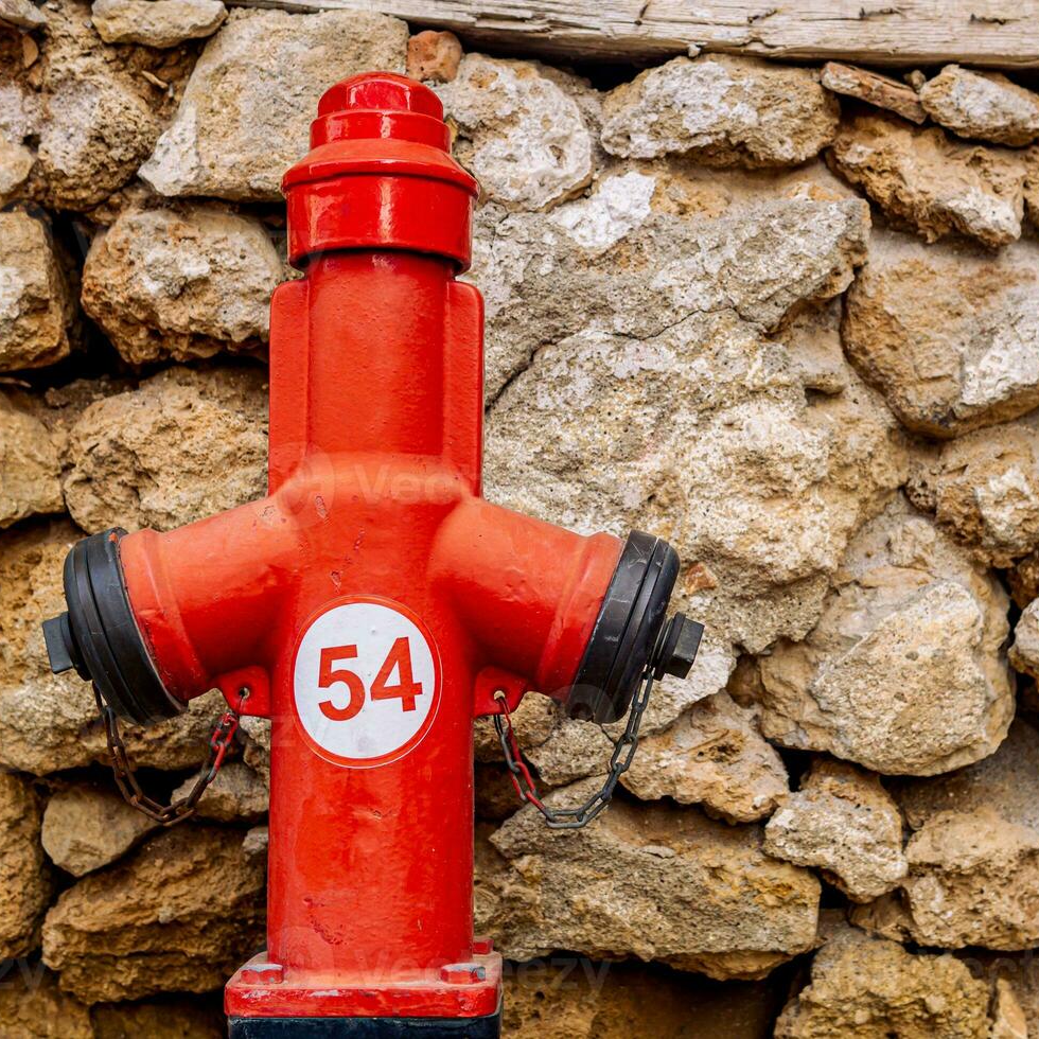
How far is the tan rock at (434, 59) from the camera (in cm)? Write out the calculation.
Opposite edges: (406, 56), (462, 56)
Actual size: about 9.8 cm
Size in the image = 462 - 406 = 56 px
Focal length: about 1290 px
Distance = focal length * actual size / size in the image = 1290 * 9.8 / 56 = 225.8 cm
